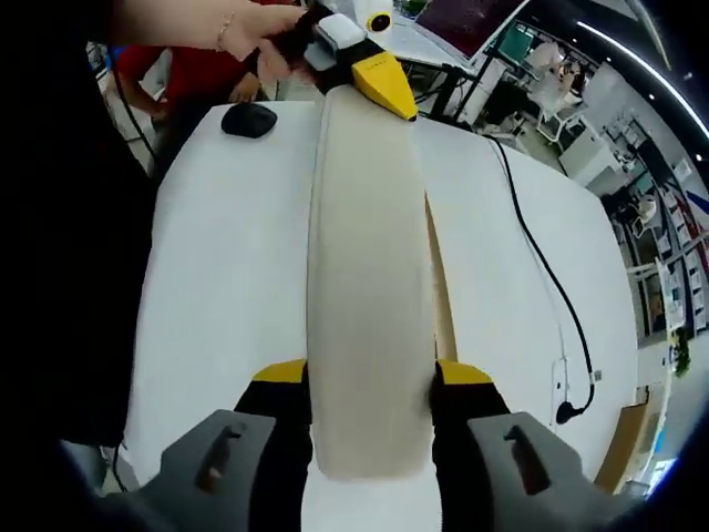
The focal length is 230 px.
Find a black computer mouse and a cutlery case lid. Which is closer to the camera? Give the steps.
Black computer mouse: at (247, 120), depth ≈ 26.7 cm
Cutlery case lid: at (369, 277), depth ≈ 10.3 cm
Comparison: 10.3 < 26.7
Closer to the camera: cutlery case lid
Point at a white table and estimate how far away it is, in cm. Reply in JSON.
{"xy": [232, 288], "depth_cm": 20.0}
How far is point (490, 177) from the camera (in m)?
0.346
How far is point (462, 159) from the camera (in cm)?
34.9
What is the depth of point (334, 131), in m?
0.120
